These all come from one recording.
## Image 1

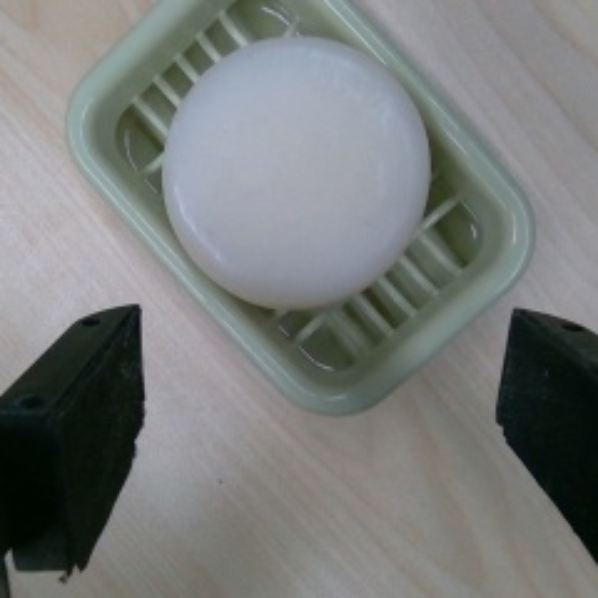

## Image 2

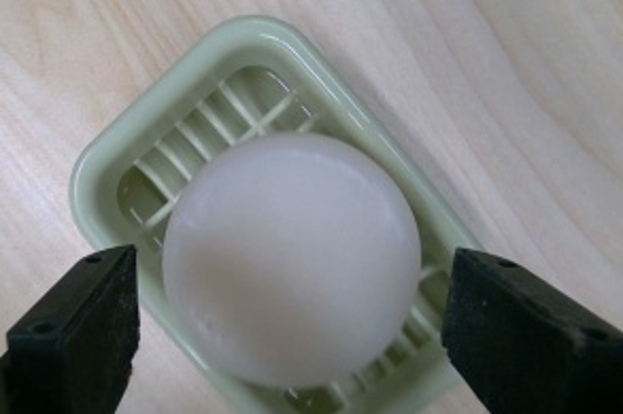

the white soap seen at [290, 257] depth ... 112 millimetres
